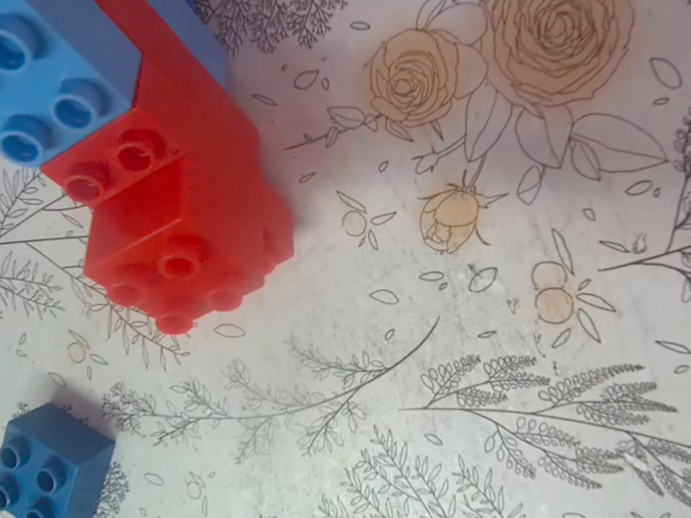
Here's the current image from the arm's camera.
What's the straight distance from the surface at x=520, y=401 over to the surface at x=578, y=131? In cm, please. 7.4 cm
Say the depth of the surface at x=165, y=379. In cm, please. 21.0 cm
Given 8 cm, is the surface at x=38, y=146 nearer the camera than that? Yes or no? no
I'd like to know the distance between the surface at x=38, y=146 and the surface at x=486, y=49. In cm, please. 11.5 cm
